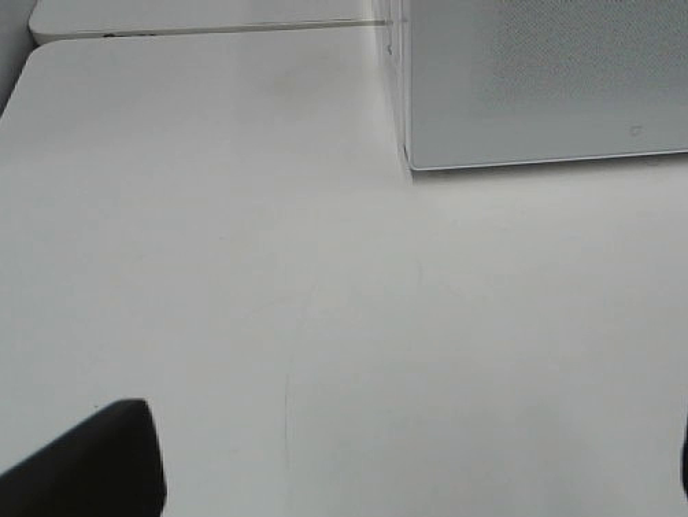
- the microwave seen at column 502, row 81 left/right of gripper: right
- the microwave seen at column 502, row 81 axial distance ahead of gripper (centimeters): 40.3
